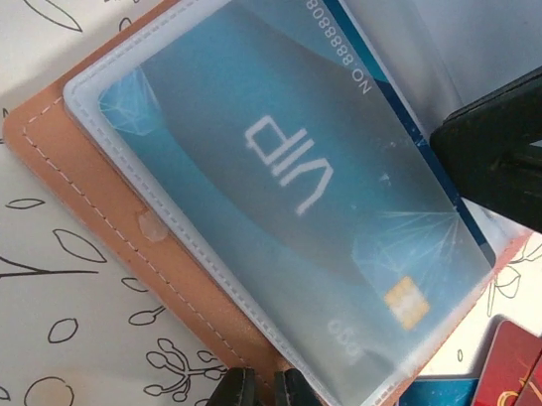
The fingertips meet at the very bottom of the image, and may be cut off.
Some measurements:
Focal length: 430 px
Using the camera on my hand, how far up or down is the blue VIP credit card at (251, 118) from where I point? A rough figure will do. Up by 6 cm.
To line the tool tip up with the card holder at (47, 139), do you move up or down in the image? Up.
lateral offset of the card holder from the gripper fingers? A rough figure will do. Left by 4 cm.
